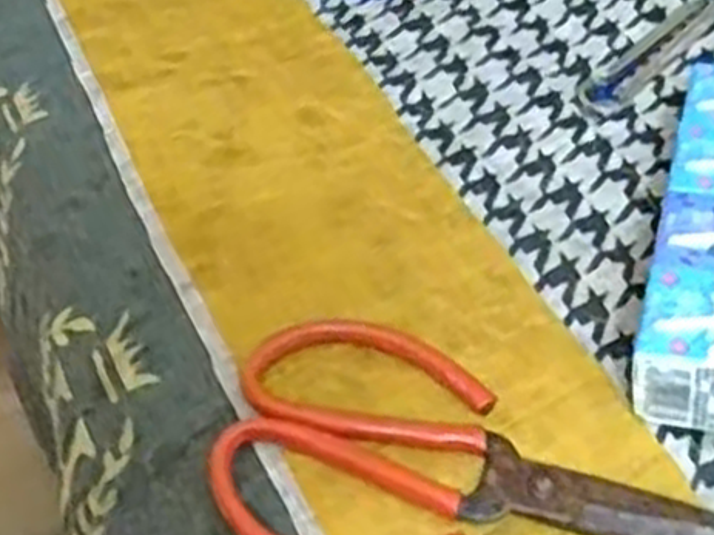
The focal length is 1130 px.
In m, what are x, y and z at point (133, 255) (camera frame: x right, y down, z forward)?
(-0.103, -0.006, 0.519)

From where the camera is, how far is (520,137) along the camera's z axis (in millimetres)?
579

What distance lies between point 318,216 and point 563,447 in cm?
15.7

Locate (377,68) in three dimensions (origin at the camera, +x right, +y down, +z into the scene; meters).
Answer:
(0.011, -0.109, 0.614)

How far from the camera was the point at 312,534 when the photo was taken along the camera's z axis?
42.4 centimetres

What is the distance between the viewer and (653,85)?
609mm

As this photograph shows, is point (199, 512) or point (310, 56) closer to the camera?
point (199, 512)

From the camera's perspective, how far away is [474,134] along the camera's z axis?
580 millimetres

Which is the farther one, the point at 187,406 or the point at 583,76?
the point at 583,76

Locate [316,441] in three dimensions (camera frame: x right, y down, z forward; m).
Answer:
(-0.016, 0.068, 0.447)

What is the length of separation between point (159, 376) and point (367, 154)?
0.161 m

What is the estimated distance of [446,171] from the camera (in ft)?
1.830

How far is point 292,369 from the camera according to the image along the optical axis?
1.523 feet

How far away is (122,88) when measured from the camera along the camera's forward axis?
23.68 inches

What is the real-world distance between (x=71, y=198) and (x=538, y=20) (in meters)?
0.289

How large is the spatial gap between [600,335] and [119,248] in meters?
0.222

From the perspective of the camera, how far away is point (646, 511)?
0.426m

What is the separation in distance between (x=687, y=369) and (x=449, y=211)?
0.148 meters

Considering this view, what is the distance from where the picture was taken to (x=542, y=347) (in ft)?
1.586

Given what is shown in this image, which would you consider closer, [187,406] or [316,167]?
[187,406]

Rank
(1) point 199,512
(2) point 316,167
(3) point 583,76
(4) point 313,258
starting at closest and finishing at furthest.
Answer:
(1) point 199,512 → (4) point 313,258 → (2) point 316,167 → (3) point 583,76

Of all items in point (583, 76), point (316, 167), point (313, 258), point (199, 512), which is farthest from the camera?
point (583, 76)

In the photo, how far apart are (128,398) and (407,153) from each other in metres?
0.188
